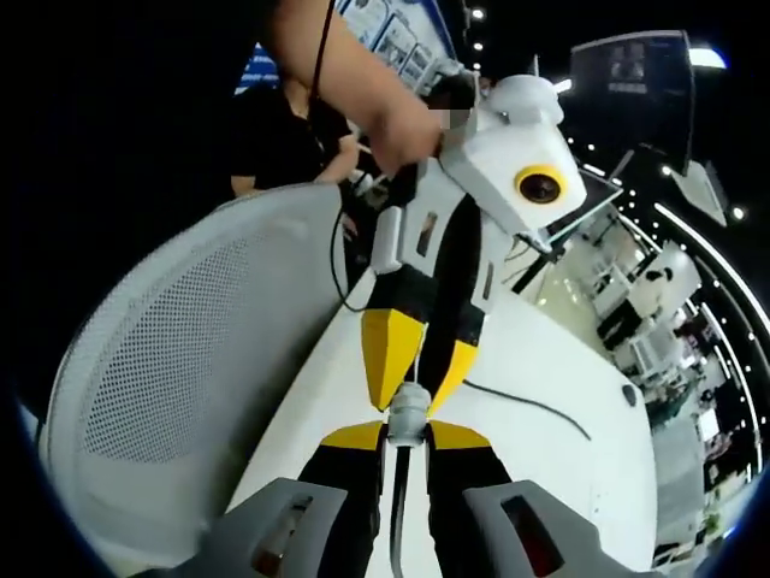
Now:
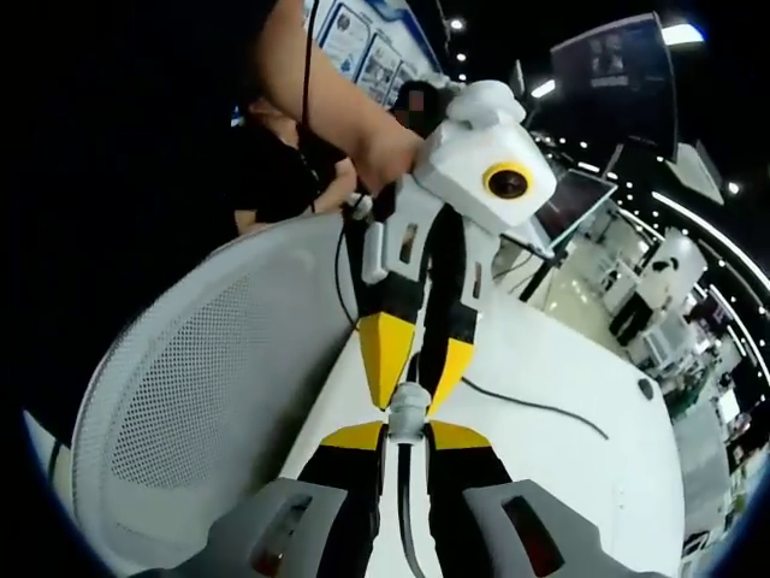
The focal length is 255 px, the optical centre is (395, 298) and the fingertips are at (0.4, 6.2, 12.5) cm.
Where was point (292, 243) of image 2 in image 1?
[287, 211]
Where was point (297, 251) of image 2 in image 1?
[291, 220]
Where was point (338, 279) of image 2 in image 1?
[333, 254]
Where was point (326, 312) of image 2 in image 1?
[316, 286]
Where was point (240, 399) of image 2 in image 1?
[220, 368]
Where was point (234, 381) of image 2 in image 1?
[215, 350]
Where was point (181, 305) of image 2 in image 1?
[165, 267]
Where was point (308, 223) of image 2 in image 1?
[304, 191]
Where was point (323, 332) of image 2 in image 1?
[310, 306]
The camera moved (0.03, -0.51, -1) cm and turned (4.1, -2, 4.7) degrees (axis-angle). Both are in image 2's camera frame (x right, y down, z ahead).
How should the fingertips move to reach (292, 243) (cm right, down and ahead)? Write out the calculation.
Match in image 1: (287, 211)
Lens distortion: too large to triangulate
Depth ~ 26.0 cm
Right of the camera ~ -11.3 cm
Down from the camera ~ -6.1 cm
Offset = (right, down, depth) - fingertips = (-11.3, -6.1, 26.0) - (0.4, 6.2, 12.5) = (-11.7, -12.3, 13.5) cm
Between the fingers? no
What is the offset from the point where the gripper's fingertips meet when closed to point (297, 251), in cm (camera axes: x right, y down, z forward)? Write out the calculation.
Match in image 1: (291, 220)
Lens distortion: small
Without the rotation = (291, 220) rotated by (-4.1, 2, -4.7) degrees = (298, 249)
Parallax in y = 249 - 251 = -2 px, too small to triangulate
Depth ~ 27.1 cm
Right of the camera ~ -11.1 cm
Down from the camera ~ -5.4 cm
Offset = (right, down, depth) - fingertips = (-11.1, -5.4, 27.1) - (0.4, 6.2, 12.5) = (-11.5, -11.6, 14.6) cm
Between the fingers? no
